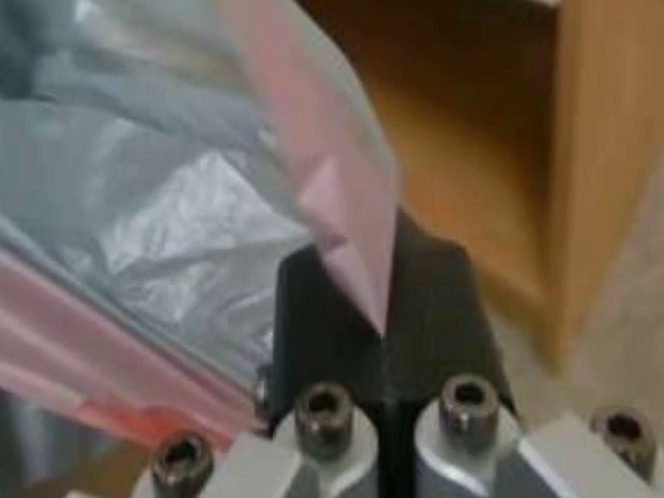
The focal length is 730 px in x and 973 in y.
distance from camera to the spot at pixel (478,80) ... 0.650 meters
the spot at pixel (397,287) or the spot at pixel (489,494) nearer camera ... the spot at pixel (489,494)
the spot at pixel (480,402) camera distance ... 0.096 meters
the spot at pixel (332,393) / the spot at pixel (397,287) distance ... 0.027 meters
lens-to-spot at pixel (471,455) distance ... 0.092 meters
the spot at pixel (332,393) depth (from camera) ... 0.097 meters
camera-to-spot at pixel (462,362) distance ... 0.106 meters
